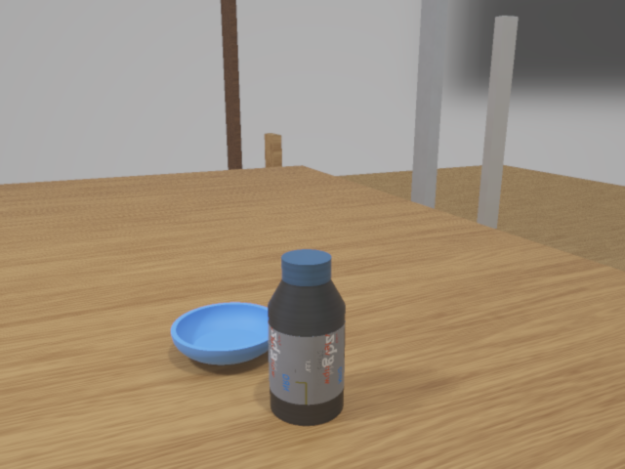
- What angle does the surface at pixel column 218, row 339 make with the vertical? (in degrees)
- 90 deg.
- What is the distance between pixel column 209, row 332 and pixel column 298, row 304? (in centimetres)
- 15.1 centimeters.
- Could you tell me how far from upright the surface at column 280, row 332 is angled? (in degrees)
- 1 deg.
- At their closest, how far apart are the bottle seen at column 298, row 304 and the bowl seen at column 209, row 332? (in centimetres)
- 2.8 centimeters.
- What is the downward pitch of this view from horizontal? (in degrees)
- 16 deg.
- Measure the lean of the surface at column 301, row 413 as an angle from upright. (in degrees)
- 0 deg.
